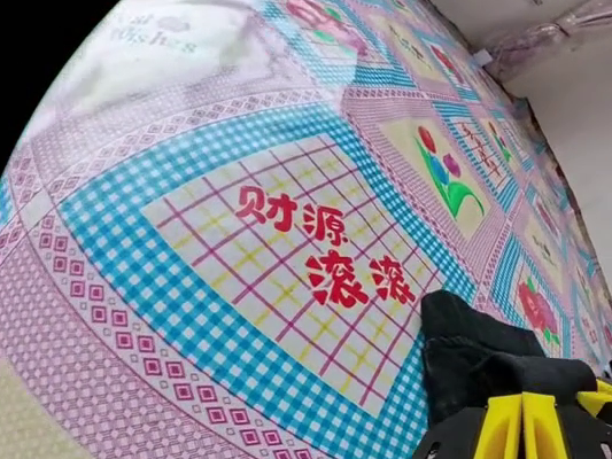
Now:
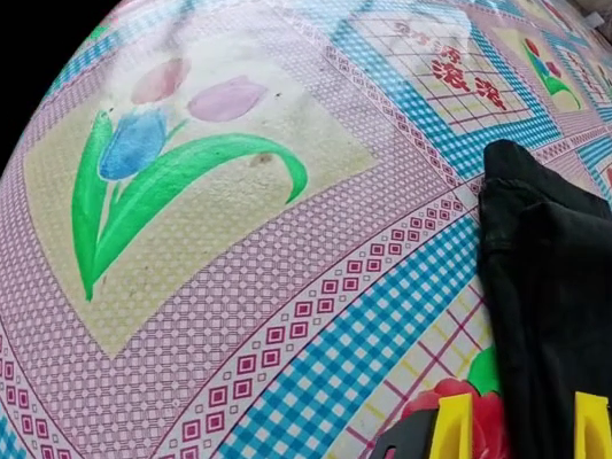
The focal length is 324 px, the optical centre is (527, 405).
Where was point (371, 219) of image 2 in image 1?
out of view
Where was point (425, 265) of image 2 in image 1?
out of view
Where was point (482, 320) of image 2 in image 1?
out of view
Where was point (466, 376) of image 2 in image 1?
out of view
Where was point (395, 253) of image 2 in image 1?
out of view
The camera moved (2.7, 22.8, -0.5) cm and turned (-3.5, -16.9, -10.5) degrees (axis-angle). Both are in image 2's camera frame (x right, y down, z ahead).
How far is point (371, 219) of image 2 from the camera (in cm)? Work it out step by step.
Same point in image 1: out of view, so can't triangulate
Depth by eye ≈ 16.9 cm
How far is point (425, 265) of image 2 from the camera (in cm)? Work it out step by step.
Same point in image 1: out of view, so can't triangulate
Depth by eye ≈ 19.8 cm
